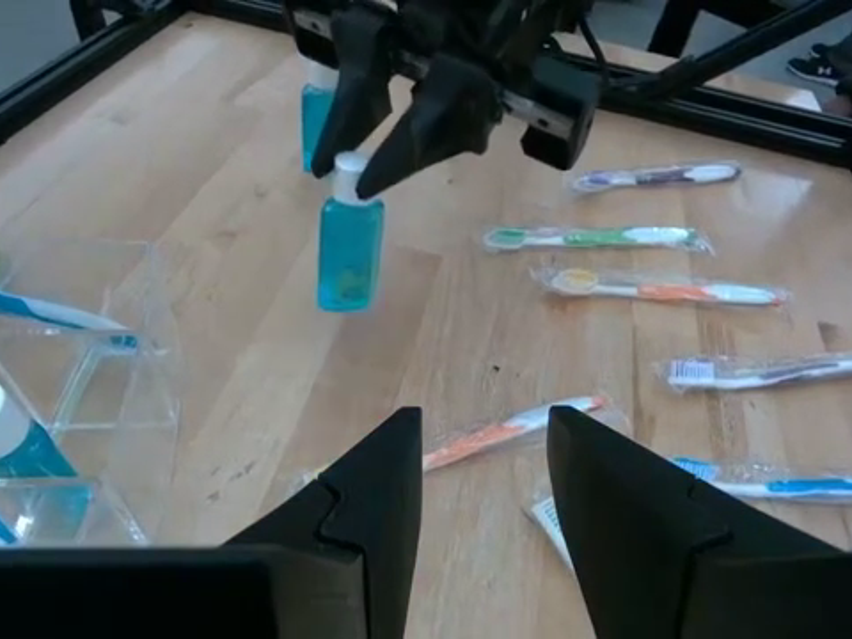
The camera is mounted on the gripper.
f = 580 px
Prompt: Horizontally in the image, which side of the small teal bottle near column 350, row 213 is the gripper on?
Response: Right.

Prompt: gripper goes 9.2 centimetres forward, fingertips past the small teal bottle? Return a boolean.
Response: False

